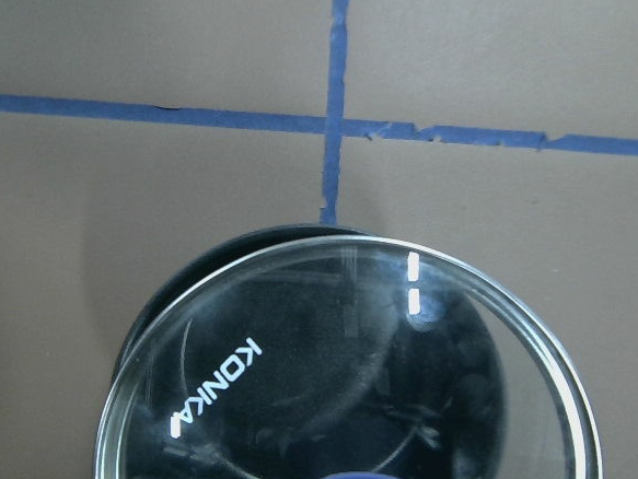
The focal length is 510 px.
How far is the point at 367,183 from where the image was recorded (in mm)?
304

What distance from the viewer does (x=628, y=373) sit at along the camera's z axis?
1.043 feet

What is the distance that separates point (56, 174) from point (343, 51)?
0.182 m

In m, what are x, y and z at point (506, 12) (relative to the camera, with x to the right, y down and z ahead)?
(0.111, -0.135, 0.299)

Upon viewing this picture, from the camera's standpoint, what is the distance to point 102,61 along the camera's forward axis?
0.960 feet

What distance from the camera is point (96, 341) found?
303 mm

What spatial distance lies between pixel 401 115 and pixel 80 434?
0.271 m

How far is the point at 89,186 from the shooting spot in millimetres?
297

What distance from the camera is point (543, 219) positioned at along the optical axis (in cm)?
31.0

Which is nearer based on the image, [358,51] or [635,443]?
[358,51]

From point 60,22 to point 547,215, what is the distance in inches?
12.18

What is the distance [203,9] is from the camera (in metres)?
0.293

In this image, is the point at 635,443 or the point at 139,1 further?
the point at 635,443

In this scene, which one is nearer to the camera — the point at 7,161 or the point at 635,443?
the point at 7,161

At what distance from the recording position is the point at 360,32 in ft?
0.976

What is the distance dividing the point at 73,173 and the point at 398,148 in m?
0.192

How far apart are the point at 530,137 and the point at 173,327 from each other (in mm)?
232

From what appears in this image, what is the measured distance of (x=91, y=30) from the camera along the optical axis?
0.955 ft

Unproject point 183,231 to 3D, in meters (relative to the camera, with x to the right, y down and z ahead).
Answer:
(-0.080, -0.005, 0.301)

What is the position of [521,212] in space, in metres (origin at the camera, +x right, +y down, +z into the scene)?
(0.123, -0.016, 0.309)

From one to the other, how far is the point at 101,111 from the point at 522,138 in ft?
0.820
